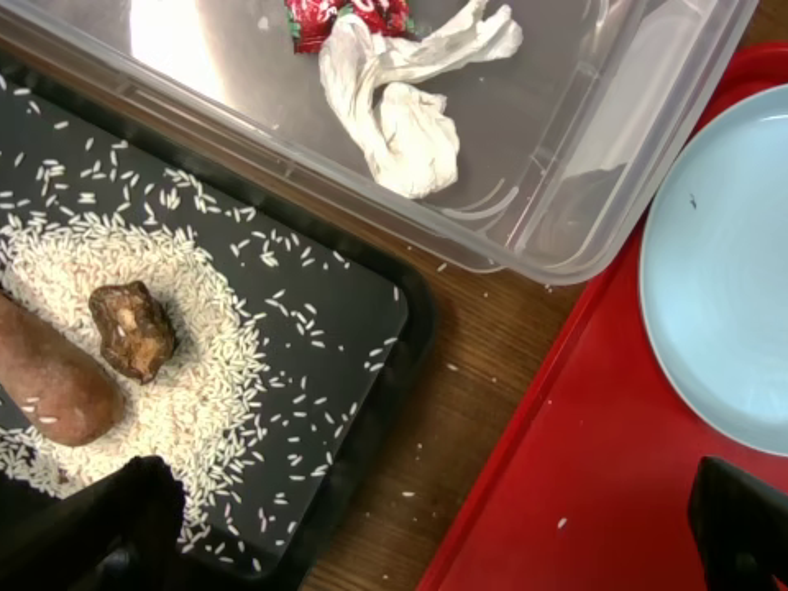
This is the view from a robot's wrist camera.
side shift to align with the shallow black tray @ (378, 304) (cm; positive means right): -2.7
TCP advance needed to reach the shallow black tray @ (378, 304) (cm): 16.0
